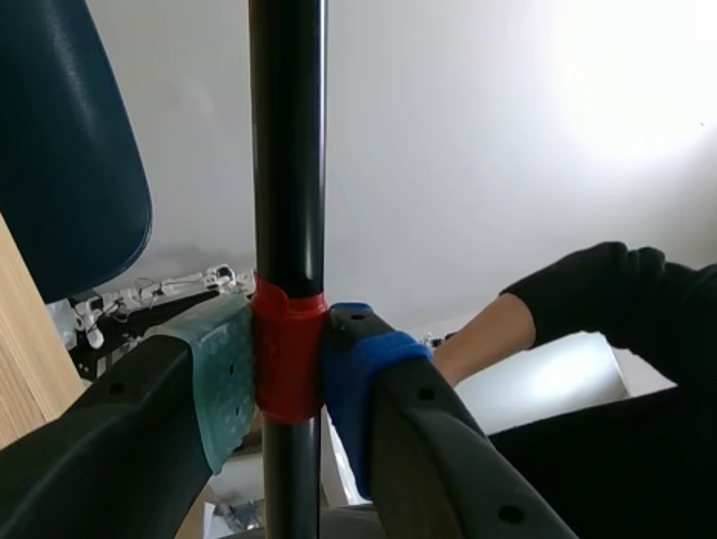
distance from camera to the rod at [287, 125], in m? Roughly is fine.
It's 0.10 metres away.

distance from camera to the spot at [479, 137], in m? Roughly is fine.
It's 1.72 metres away.

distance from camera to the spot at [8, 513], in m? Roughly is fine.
It's 0.06 metres away.

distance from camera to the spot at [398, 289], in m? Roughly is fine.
It's 2.20 metres away.

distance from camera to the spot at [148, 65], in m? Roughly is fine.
It's 1.37 metres away.

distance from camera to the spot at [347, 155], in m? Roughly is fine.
It's 1.68 metres away.

